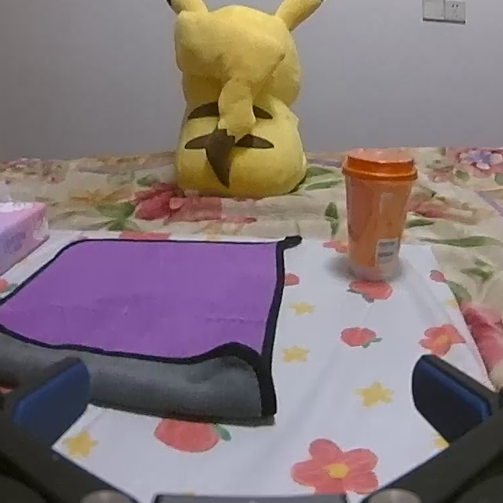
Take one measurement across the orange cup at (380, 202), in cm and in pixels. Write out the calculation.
Actual size ≈ 14.3 cm
Edge pixels: (380, 149), (380, 280)
Size in the image = 280 - 149 = 131 px
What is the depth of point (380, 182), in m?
0.48
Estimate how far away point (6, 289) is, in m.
0.52
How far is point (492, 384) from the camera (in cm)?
35.5
